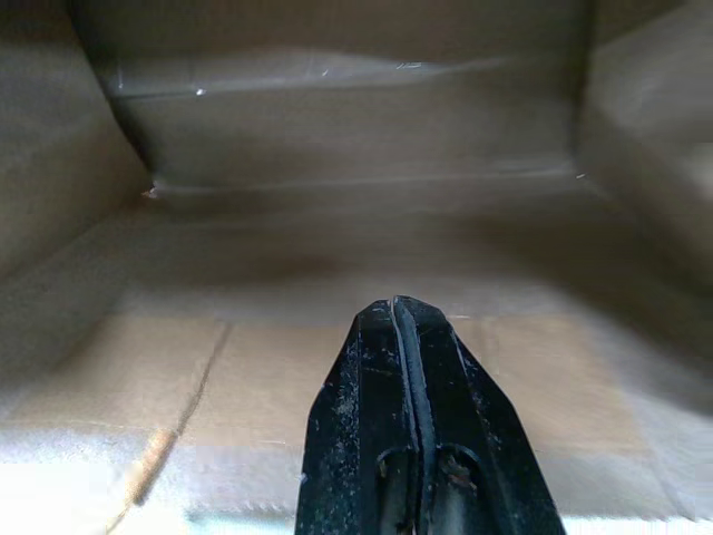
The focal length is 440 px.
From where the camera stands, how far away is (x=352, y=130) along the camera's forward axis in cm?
28.0

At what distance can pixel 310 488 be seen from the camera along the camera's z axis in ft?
0.186

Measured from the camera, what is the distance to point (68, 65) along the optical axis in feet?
0.821

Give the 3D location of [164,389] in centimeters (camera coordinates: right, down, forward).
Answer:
(-6.2, 4.1, 14.6)

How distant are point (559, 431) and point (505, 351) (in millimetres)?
33

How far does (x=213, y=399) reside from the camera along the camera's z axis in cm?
14.1

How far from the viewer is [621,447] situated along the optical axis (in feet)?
0.365

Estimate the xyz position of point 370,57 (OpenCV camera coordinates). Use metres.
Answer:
(0.011, -0.122, 0.255)

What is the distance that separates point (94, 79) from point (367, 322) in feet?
0.894

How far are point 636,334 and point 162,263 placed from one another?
0.205 metres

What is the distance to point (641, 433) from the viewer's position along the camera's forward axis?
0.114 meters

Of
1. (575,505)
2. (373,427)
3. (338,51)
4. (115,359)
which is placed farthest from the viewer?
(338,51)

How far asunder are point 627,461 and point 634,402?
0.067 feet

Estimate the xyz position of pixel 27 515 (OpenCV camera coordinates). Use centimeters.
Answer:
(-8.7, 6.7, 11.7)

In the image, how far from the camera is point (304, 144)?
0.927 ft

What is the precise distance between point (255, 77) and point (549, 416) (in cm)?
24.2

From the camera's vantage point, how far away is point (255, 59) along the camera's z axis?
0.857 feet

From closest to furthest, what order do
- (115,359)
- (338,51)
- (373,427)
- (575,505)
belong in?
(373,427) → (575,505) → (115,359) → (338,51)

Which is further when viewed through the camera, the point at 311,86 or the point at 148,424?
the point at 311,86

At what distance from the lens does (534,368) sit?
0.138 metres

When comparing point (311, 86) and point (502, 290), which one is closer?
point (502, 290)

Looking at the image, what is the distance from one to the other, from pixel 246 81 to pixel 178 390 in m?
0.198

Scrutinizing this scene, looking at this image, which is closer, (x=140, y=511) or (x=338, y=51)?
(x=140, y=511)
